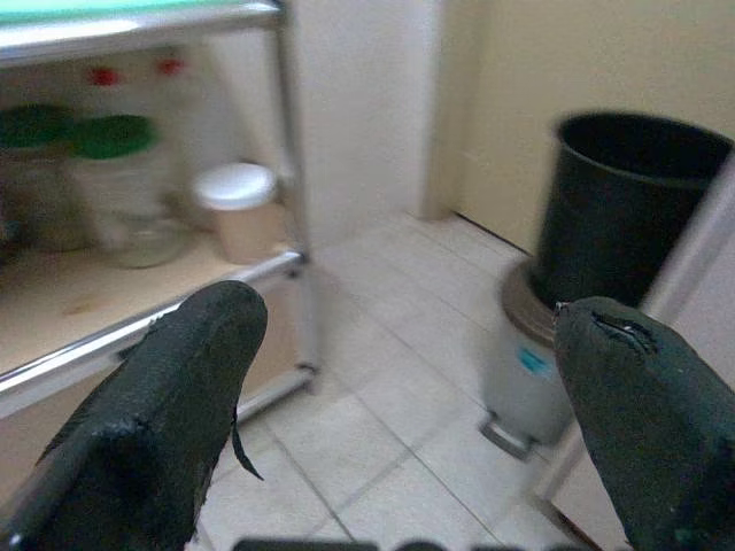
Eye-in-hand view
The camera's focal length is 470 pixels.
The nearer to the camera, of the white-lidded container @ <239, 207> and the surface at <195, 502>, is the surface at <195, 502>.
Along the camera's viewing axis, the surface at <415, 459> is 0.877 metres out.
Along the camera's viewing axis, the surface at <589, 341> is 0.085 metres out.
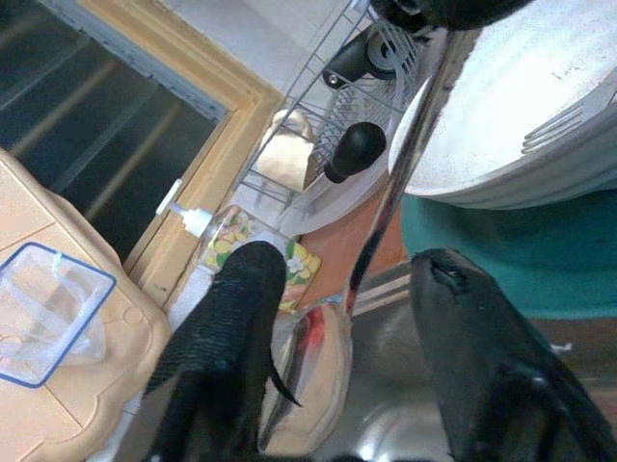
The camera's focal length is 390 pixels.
The nearer to the camera, of the surface at <176, 73> and the surface at <553, 46>, is the surface at <553, 46>.
Along the camera's viewing axis, the surface at <307, 23> is 0.763 metres out.
Along the camera's viewing axis, the surface at <583, 21> is 0.194 metres out.
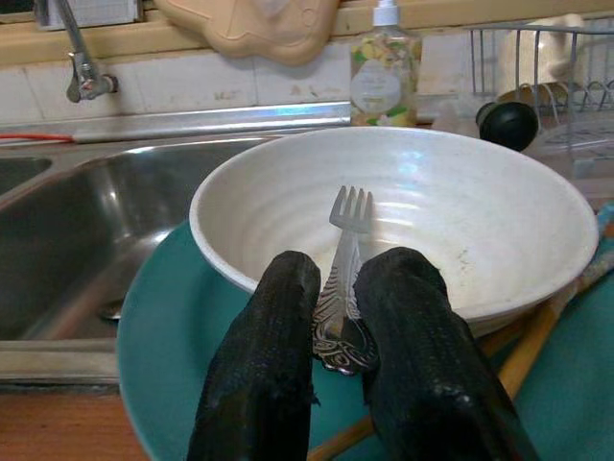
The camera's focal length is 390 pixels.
The nearer to the camera, of the surface at <253, 317> and the surface at <141, 47>, is the surface at <253, 317>.
Along the camera's viewing axis, the surface at <392, 284> is 0.078 metres out.
Along the camera's viewing axis, the surface at <415, 325> is 0.067 metres out.
